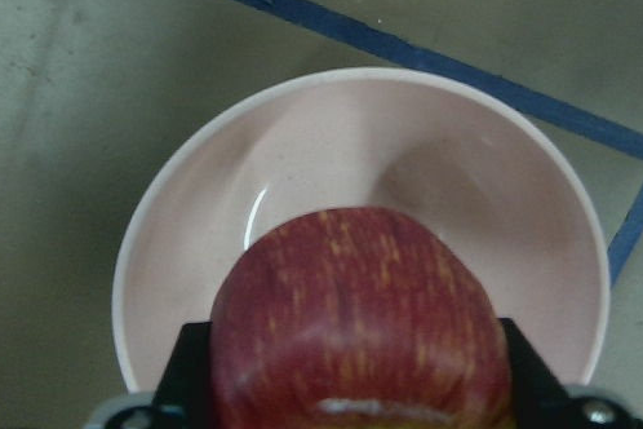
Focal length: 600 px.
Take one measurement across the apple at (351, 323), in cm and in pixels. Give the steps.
True span ≈ 6.6 cm
Endpoints: (212, 323), (500, 323)
Span in pixels = 500 - 212 = 288 px
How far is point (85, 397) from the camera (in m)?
0.259
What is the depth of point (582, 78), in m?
0.239
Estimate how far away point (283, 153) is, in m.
0.235
